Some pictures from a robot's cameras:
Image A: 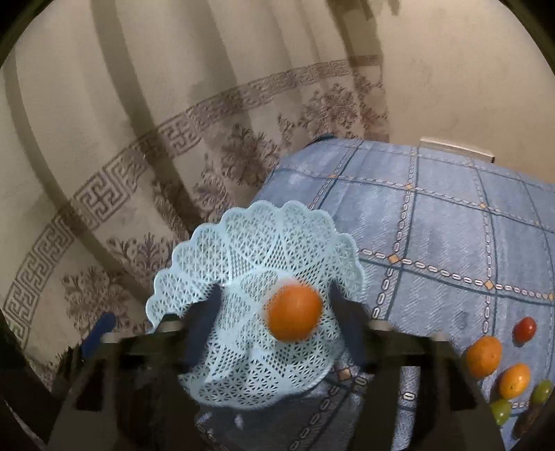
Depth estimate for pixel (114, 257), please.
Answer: approximately 219 mm
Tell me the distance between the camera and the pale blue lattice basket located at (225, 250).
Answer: approximately 265 mm
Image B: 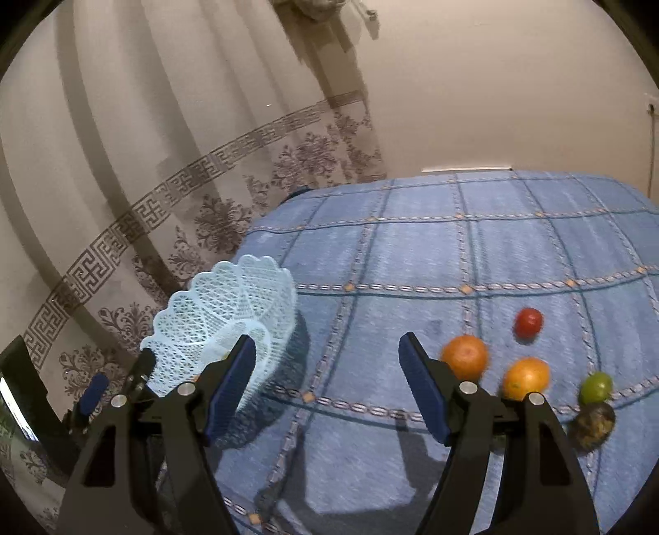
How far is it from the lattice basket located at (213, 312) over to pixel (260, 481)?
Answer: approximately 224 mm
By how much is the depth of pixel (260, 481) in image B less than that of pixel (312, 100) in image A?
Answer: 312 mm
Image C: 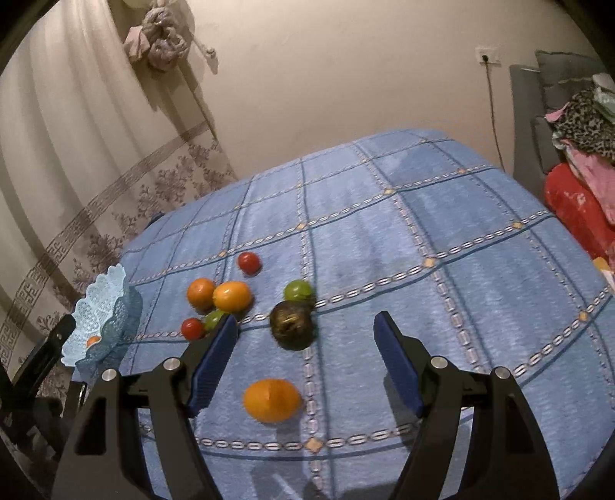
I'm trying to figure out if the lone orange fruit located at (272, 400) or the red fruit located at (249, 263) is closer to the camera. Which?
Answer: the lone orange fruit
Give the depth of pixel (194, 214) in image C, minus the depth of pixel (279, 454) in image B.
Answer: 334 mm
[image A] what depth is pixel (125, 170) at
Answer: approximately 197 mm
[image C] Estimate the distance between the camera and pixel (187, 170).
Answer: approximately 914 mm
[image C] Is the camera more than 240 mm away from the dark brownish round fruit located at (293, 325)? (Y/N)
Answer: N
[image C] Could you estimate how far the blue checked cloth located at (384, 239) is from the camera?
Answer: approximately 247 mm
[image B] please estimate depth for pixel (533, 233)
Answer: approximately 238 mm
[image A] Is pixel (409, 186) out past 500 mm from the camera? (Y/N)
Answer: N
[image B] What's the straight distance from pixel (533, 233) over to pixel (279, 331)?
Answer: approximately 328 mm
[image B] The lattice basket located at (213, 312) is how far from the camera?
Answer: approximately 315 mm
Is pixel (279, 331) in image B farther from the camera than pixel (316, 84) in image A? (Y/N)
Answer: N
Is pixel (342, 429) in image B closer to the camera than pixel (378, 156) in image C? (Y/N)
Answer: Y
